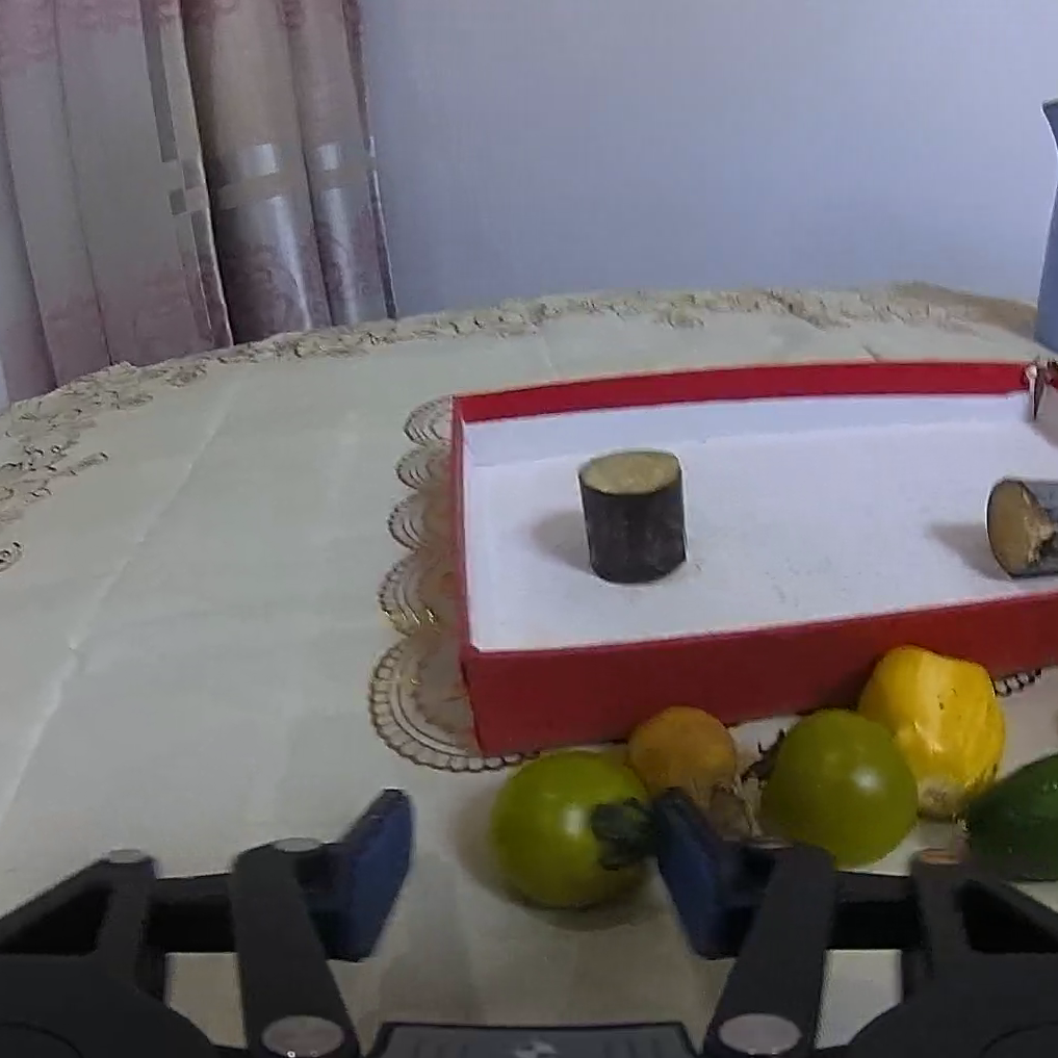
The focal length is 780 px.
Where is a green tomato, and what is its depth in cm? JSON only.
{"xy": [571, 819], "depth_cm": 15.0}
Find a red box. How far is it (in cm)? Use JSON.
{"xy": [583, 692], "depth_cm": 18.8}
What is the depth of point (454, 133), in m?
1.081
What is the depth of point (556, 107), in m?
1.014
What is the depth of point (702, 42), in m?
0.888
